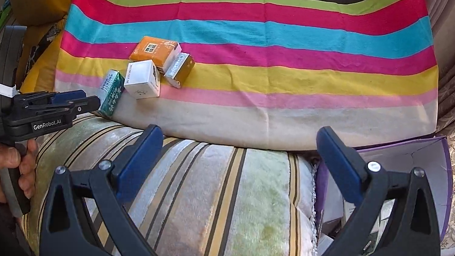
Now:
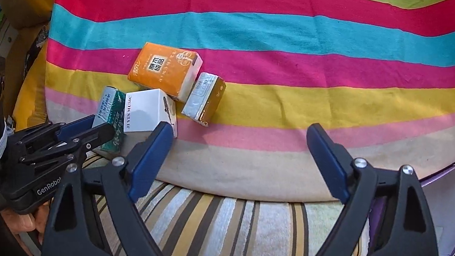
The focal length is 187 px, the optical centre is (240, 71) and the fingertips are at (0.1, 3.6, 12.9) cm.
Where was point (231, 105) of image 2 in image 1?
[197, 76]
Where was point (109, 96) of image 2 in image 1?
[112, 75]
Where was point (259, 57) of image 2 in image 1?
[220, 48]
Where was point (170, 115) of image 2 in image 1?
[156, 80]
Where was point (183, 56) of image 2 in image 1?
[169, 43]
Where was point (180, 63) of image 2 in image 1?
[166, 47]
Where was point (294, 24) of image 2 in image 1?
[249, 27]
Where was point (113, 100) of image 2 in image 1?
[114, 78]
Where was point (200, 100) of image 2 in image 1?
[176, 67]
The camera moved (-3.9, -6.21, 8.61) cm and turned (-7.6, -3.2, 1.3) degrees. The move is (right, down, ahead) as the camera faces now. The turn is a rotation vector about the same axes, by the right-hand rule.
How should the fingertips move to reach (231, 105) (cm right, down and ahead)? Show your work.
Match in image 1: (197, 76)
Lens distortion: small
With the camera's turn undone = (197, 76) rotated by (7.6, 3.2, -1.3) degrees = (208, 52)
Parallax in y = 52 − 105 = -53 px
Pixels from centre = 52 − 71 = -19 px
Depth = (focal length × move down − pixels from centre × move ahead) / parallax = (187 × (-6.21) − (-19) × 8.61) / (-53) = (-1161.27 − (-163.59)) / (-53) = -997.68 / (-53) = 18.8 cm
Right of the camera = (x − centre x) × depth / focal length = (231 − 240) × 18.8 / 187 = -0.9 cm
Down from the camera = (y − centre y) × depth / focal length = (105 − 71) × 18.8 / 187 = 3.4 cm
Offset = (right, down, depth) − fingertips = (-0.9, 3.4, 18.8) − (0.1, 3.6, 12.9) = (-1.0, -0.2, 5.9) cm
If I closed now, would that point be between the fingertips? no
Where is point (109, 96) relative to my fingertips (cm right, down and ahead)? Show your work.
Match in image 1: (112, 75)
Lens distortion: too large to triangulate
Estimated depth ≈ 16.2 cm
Right of the camera ≈ -13.9 cm
Down from the camera ≈ 2.6 cm
Offset = (right, down, depth) − fingertips = (-13.9, 2.6, 16.2) − (0.1, 3.6, 12.9) = (-14.0, -1.0, 3.3) cm
If I closed now, would that point be between the fingertips? no
